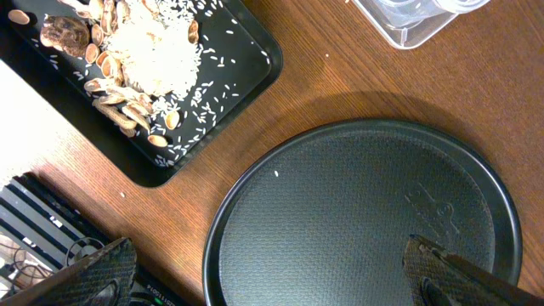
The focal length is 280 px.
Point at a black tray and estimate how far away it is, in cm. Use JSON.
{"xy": [352, 187], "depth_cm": 31.3}
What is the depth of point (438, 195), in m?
0.318
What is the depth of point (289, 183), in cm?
31.0
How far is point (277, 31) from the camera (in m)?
0.279
